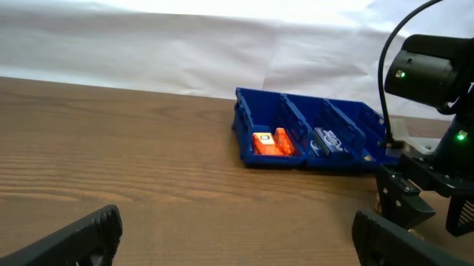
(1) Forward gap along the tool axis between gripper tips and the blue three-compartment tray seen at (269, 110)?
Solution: 41.5 centimeters
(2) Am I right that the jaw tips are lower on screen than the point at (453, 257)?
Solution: no
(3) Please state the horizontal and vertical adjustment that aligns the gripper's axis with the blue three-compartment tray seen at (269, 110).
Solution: right by 5.2 centimeters; down by 11.2 centimeters
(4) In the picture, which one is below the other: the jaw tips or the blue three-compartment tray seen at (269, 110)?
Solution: the jaw tips
